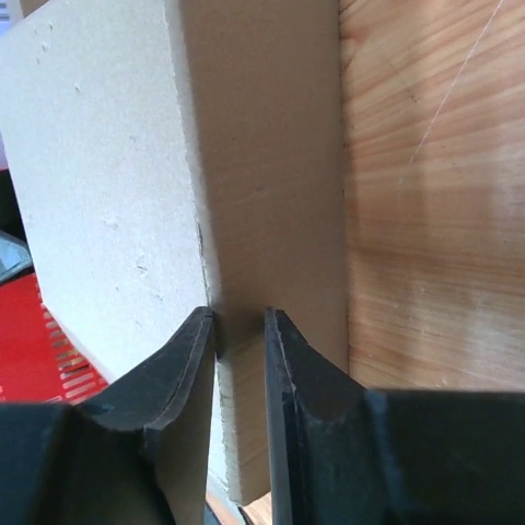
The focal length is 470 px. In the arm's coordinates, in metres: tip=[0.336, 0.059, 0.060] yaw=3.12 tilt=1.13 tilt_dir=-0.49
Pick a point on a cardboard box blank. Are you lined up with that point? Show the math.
Cardboard box blank: pixel (166, 101)
Spot straight below the gripper: (244, 310)
Gap right in the image ≈ -0.020 m
Gap up in the image ≈ 0.064 m
Image right, in the arm's axes = (cos(yaw), sin(yaw)) = (cos(3.12), sin(3.12)) = (-1.000, 0.022)
Image up, in the arm's axes = (-sin(yaw), cos(yaw)) = (-0.022, -1.000)
Move = gap right × image right + gap up × image up = -0.020 × (-1.000, 0.022) + 0.064 × (-0.022, -1.000) = (0.019, -0.064) m
Goal = tip + move = (0.336, 0.059) + (0.019, -0.064) = (0.355, -0.005) m
Length of the move = √(0.019² + (-0.064)²) = 0.067 m
Lined up (within 0.02 m)? 0.067 ≥ 0.02, so no
